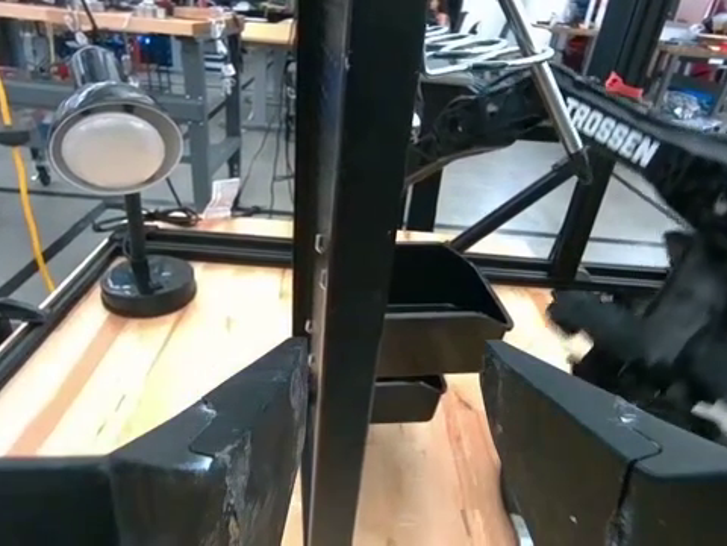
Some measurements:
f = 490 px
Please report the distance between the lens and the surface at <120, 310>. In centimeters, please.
67.1 centimeters

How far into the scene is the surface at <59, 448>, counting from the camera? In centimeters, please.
47.5 centimeters

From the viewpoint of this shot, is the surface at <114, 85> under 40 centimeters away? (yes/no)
no

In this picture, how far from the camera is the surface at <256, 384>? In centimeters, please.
7.9 centimeters

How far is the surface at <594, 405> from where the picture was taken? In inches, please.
2.9 inches

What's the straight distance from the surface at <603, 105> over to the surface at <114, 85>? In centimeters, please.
47.0 centimeters

